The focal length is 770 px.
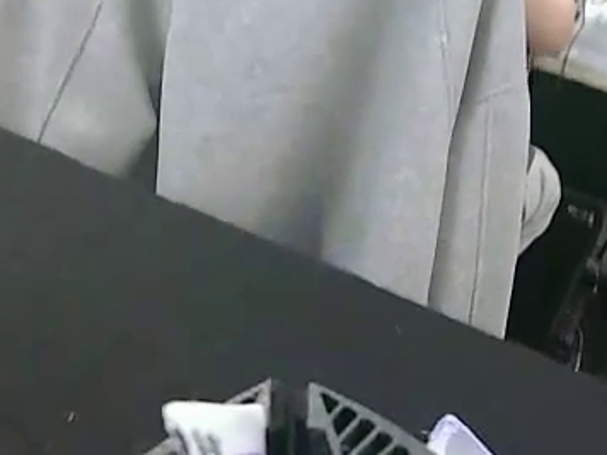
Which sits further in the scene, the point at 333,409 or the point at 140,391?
the point at 140,391

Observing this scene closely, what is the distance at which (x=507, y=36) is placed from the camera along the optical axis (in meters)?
0.64

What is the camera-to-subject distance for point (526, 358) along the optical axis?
0.47 m

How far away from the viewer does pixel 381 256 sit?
2.243 feet

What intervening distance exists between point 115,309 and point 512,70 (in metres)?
0.40

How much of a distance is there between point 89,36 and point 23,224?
0.994ft

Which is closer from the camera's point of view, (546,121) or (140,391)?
(140,391)

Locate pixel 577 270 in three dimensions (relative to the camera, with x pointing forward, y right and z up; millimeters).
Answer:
(1638, 589, -91)

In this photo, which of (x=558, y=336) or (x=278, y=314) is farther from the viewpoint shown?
(x=558, y=336)

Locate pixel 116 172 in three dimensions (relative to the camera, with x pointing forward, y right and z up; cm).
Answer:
(78.8, -18.6, 5.4)

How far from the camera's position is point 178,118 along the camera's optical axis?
28.58 inches

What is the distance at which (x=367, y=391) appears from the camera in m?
0.42

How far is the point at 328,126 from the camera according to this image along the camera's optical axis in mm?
694

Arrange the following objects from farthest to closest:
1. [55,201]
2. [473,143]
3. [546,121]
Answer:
[546,121], [473,143], [55,201]

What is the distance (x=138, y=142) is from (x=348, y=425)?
69.5 centimetres

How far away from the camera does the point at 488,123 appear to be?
66.2 centimetres

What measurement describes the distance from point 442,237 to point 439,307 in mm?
69

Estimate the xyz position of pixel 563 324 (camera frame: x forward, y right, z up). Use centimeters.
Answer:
(173.8, 59.6, -22.2)

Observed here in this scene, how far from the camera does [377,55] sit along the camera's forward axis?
0.66 m

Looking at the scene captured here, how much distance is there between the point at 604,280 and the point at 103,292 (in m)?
1.45

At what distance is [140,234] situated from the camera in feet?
1.69

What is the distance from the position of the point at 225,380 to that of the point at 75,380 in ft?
0.24

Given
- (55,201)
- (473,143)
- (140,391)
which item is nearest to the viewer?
(140,391)
